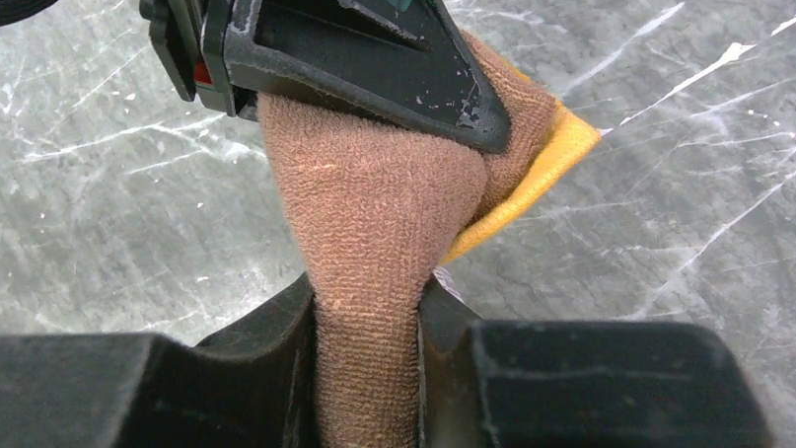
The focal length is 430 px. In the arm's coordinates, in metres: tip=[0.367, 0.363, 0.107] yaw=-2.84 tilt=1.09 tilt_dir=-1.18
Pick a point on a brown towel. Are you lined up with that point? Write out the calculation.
Brown towel: at (386, 186)
Going straight down, the gripper lands at: (375, 262)
Gap right in the picture: about 0.013 m
Gap up in the picture: about 0.013 m
Picture right, in the arm's axes = (cos(yaw), sin(yaw)) = (cos(-2.84), sin(-2.84)) = (-0.955, -0.297)
Picture up, in the arm's axes = (-sin(yaw), cos(yaw)) = (0.297, -0.955)
Move = gap right * picture right + gap up * picture up = 0.013 * (-0.955, -0.297) + 0.013 * (0.297, -0.955) = (-0.009, -0.016) m
New position = tip + move = (0.367, 0.363) + (-0.009, -0.016) = (0.358, 0.347) m
Distance to move = sqrt((-0.009)^2 + (-0.016)^2) = 0.018 m
Lined up (within 0.02 m)? 0.018 < 0.02, so yes
